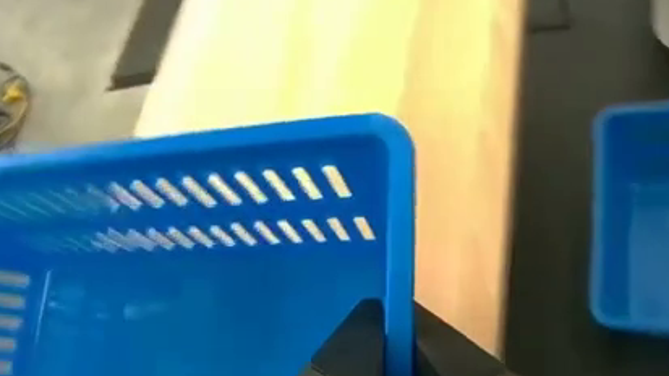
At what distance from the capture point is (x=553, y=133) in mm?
339

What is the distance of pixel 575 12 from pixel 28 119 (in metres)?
2.66

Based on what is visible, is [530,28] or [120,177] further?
[530,28]

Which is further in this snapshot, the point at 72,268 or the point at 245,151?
the point at 72,268

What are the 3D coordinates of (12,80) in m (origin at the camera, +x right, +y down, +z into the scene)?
(-1.629, -0.541, 2.705)

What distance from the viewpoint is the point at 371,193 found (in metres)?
0.13

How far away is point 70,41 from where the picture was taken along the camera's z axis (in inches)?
103.15

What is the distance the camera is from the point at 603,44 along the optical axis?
35.1 cm

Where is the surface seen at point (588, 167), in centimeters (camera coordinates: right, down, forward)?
(15.5, -1.2, 31.8)

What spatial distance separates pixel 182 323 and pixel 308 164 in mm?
79

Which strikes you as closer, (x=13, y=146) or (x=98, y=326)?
(x=98, y=326)

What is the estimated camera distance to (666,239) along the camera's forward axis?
10.89 inches

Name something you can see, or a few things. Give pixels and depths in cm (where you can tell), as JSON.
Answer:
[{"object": "blue basket", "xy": [397, 242], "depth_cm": 9.4}, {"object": "shelf", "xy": [306, 64]}]

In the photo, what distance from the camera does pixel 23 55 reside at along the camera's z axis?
2775mm

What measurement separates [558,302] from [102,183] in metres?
0.25

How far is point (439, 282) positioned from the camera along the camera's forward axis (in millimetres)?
176

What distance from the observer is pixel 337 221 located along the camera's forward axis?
14.3 cm

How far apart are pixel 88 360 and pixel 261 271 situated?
0.219ft
